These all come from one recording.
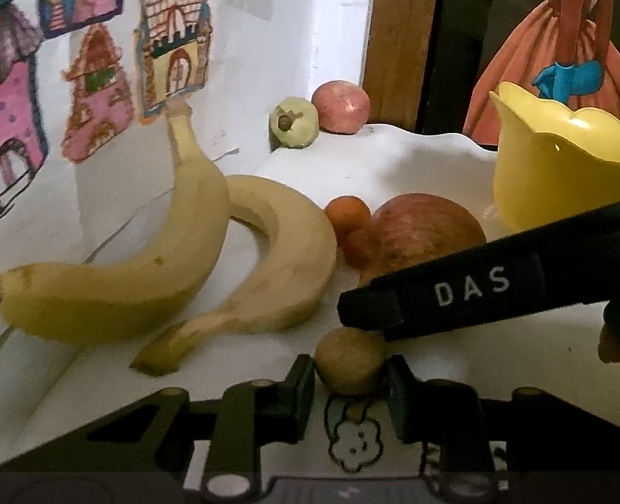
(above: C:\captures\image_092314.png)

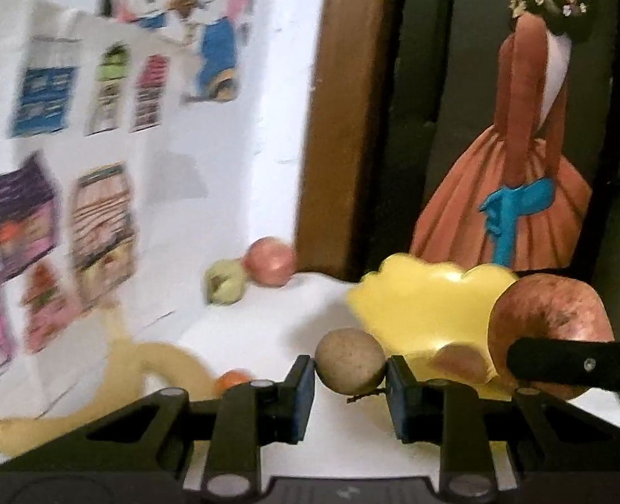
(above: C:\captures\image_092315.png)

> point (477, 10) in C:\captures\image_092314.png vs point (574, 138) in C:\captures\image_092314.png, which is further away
point (477, 10) in C:\captures\image_092314.png
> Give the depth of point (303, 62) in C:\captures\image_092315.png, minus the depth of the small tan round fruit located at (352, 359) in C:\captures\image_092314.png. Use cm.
37.8 centimeters
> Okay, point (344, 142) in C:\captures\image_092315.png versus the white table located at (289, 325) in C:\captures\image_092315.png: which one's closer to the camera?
the white table located at (289, 325) in C:\captures\image_092315.png
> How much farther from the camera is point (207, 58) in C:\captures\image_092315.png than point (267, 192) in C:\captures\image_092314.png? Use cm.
11.4 centimeters
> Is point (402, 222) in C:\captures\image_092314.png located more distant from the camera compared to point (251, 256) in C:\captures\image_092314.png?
no
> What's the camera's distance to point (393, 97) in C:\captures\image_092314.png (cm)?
approx. 49.1 centimeters
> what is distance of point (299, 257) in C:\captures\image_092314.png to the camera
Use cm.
approx. 20.3 centimeters
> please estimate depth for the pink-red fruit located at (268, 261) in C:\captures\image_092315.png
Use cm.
approx. 51.9 centimeters
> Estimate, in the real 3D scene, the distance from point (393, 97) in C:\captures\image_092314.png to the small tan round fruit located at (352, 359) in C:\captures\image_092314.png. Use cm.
approx. 43.2 centimeters
